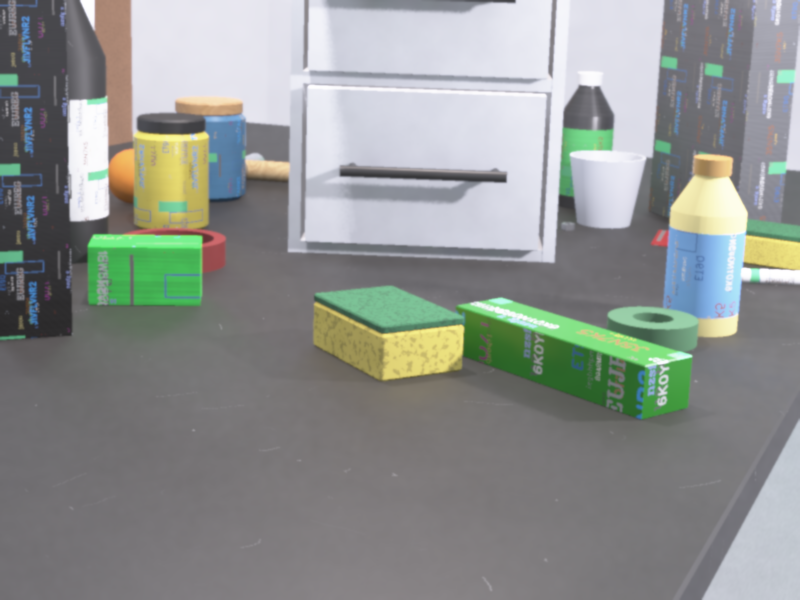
In this image, the depth of the box at column 145, row 270 is roughly 1.192 m.
Along the optical axis, the cup at column 605, row 187 is offset behind the sponge at column 388, row 332 by 0.581 m.
Checking the bottle at column 707, row 248 against the spot at column 698, row 93, the farther from the camera turns out to be the spot at column 698, row 93.
When the spot at column 722, row 200 and the spot at column 443, row 184 are compared by camera distance, the farther is the spot at column 443, row 184.
Relative to the camera, the spot at column 150, row 129 sits at a depth of 1.465 m.
The z-distance from the camera to the spot at column 83, row 284 is 1.265 m.
The depth at the spot at column 522, row 317 is 1.052 m.
